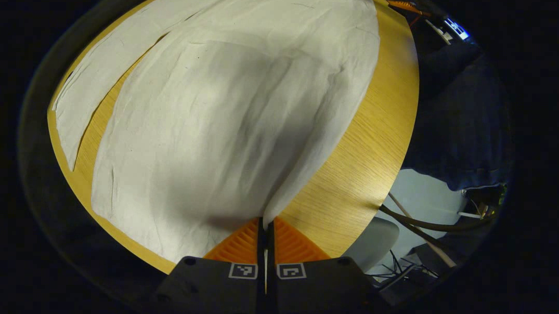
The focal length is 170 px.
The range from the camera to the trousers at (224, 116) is 4.8 inches.
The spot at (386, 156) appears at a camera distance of 5.9 inches.
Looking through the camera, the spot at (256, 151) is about 5.0 inches away.
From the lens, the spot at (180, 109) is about 4.6 inches away.
